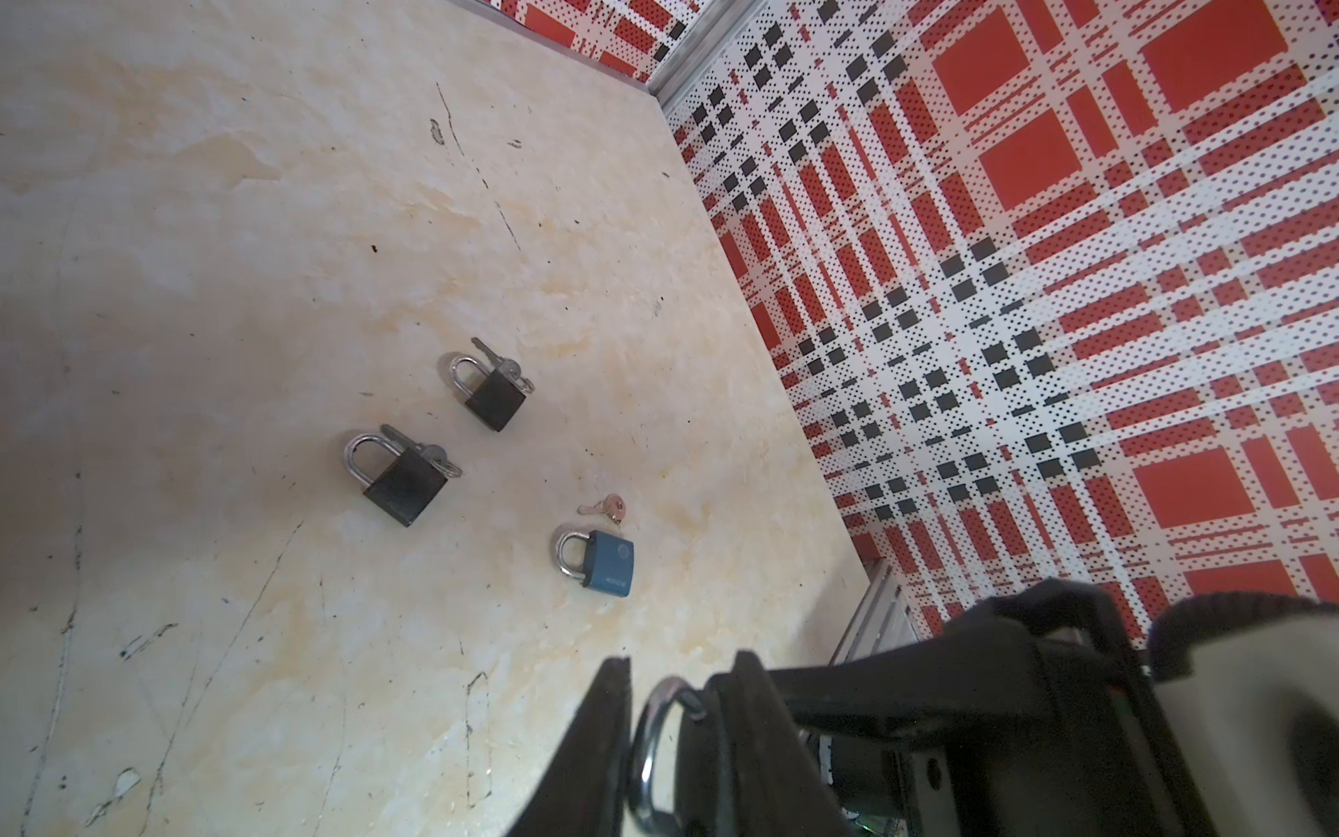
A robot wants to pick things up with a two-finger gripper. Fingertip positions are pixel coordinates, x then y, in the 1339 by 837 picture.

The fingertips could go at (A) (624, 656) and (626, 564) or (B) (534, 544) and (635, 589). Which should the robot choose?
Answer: B

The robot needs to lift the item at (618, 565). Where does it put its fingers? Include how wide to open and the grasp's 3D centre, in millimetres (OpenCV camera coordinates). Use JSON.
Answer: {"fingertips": [[584, 608], [595, 520]], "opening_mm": 58, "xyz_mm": [-63, 98, 333]}

